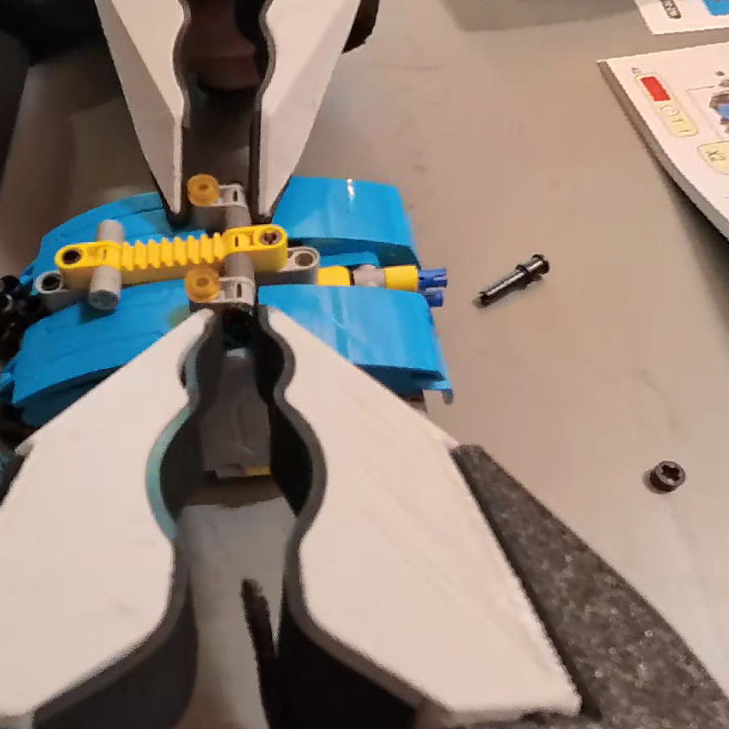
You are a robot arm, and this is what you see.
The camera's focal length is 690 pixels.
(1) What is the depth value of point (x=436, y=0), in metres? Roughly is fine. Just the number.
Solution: 0.34
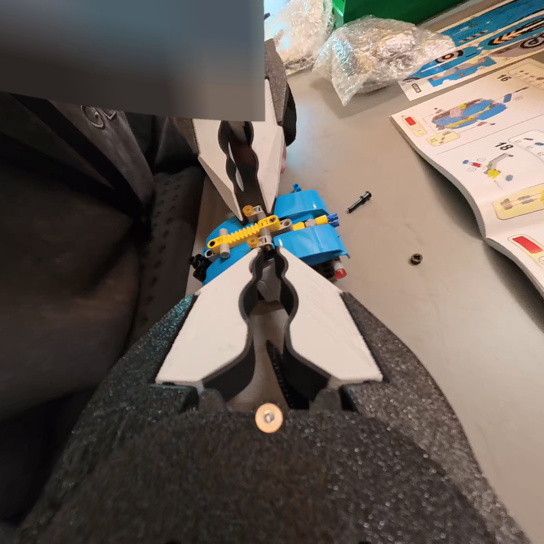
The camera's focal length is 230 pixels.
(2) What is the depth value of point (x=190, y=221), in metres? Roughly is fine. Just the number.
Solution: 0.29
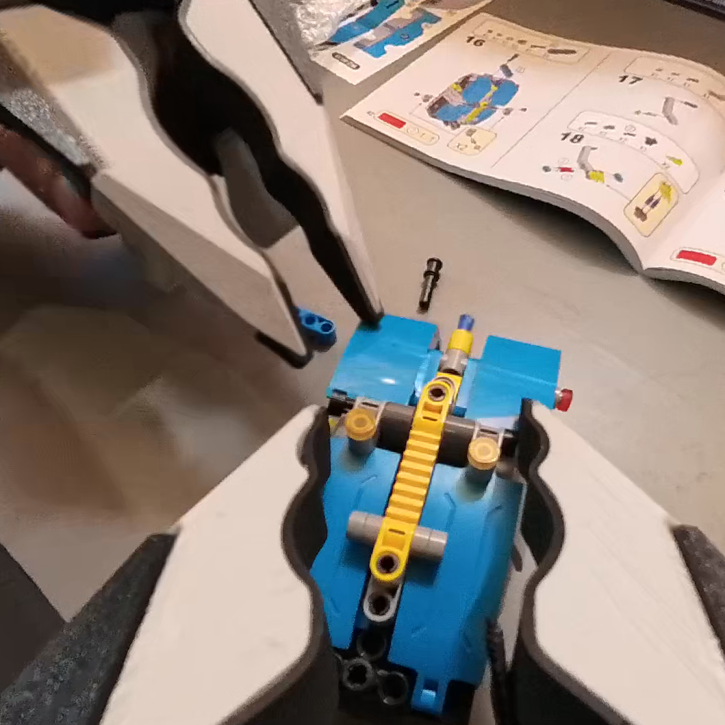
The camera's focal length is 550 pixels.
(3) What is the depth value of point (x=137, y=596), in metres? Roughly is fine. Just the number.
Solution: 0.08
